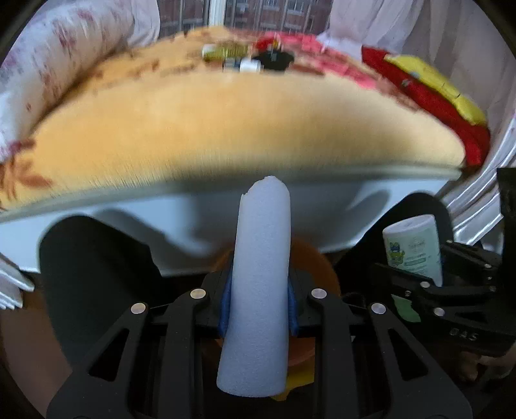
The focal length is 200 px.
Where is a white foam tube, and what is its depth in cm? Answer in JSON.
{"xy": [253, 364], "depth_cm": 6.0}
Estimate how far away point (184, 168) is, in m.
0.155
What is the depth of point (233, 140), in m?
0.155
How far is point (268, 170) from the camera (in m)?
0.184
